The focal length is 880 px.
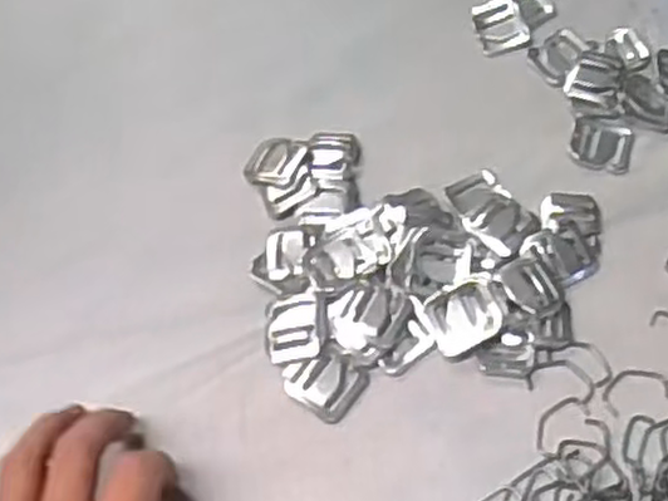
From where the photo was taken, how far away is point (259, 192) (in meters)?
0.49

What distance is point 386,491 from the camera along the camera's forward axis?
40.2 centimetres

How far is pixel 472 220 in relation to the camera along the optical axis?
45.5cm

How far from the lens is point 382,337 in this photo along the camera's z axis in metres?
0.43

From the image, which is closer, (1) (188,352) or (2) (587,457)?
(2) (587,457)

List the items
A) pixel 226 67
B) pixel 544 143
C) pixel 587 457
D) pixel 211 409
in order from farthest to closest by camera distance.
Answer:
pixel 226 67 → pixel 544 143 → pixel 211 409 → pixel 587 457

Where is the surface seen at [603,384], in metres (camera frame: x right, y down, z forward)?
(0.128, 0.064, 0.412)

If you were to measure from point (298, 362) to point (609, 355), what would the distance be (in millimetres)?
151

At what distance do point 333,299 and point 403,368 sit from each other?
0.05 m

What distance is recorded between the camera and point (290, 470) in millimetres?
413

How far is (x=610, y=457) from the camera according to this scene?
393 millimetres

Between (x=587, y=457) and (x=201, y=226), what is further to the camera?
(x=201, y=226)

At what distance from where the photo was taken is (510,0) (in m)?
0.53

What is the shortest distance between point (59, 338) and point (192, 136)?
0.14 m

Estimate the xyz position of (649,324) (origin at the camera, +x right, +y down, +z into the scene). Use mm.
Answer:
(156, 37, 422)

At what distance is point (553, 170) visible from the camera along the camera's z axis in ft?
1.54

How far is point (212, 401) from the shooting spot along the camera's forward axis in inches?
17.16

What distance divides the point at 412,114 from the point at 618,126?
0.12 metres

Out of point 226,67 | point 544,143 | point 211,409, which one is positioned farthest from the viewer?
point 226,67

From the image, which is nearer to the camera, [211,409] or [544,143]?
[211,409]

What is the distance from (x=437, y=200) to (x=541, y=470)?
0.15 metres

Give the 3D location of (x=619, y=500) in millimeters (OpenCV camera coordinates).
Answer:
(126, 111, 383)

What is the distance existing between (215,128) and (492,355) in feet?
0.70
